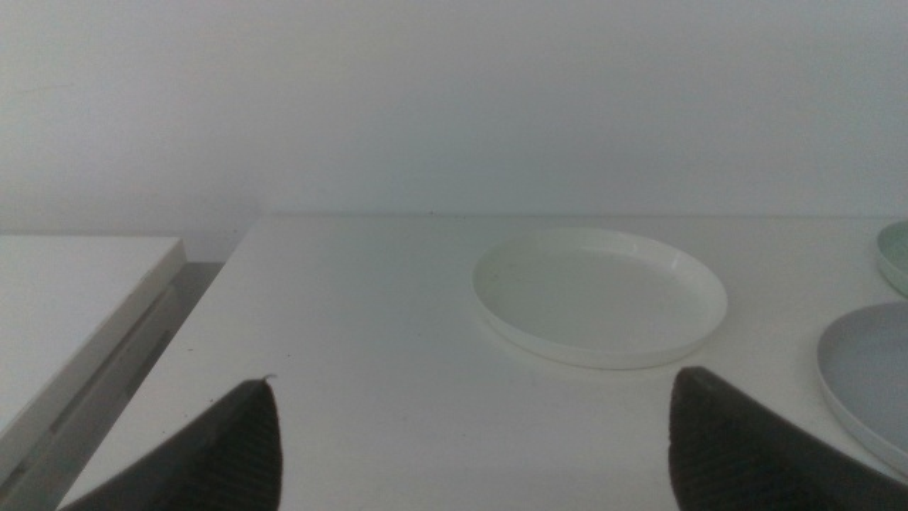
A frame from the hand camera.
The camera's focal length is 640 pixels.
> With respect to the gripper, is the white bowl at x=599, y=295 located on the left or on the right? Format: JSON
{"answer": "right"}
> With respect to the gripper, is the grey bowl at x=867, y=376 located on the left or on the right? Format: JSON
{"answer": "right"}
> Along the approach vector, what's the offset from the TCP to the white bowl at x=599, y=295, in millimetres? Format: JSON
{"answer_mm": 343}
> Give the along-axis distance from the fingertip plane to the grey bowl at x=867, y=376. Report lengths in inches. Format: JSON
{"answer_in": 9.5}
